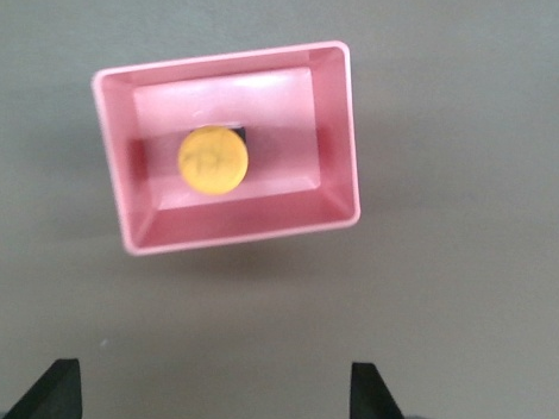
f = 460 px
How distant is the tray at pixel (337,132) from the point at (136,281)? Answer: 19.1 centimetres.
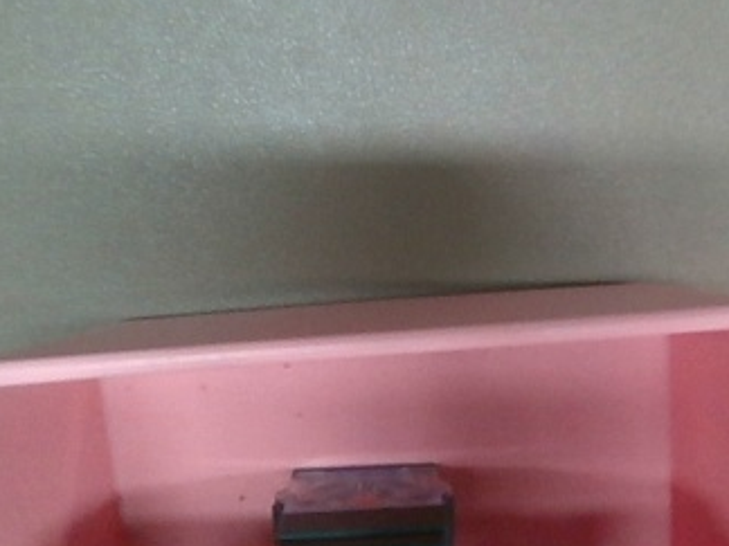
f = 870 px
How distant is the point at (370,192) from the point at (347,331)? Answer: 6.1 centimetres.
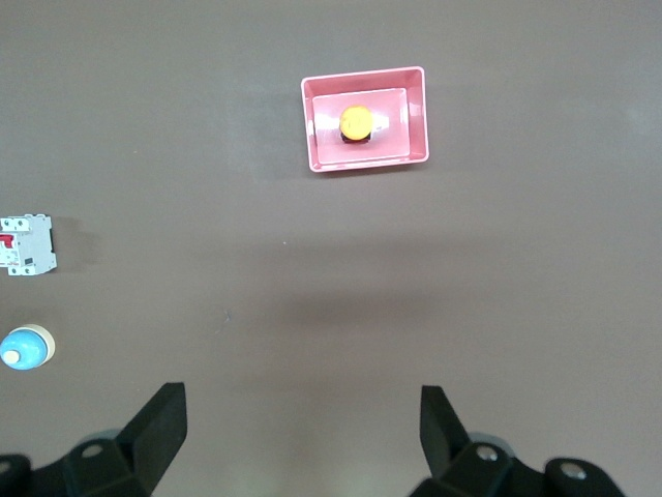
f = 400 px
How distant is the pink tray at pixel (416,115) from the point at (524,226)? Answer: 22.5 centimetres.
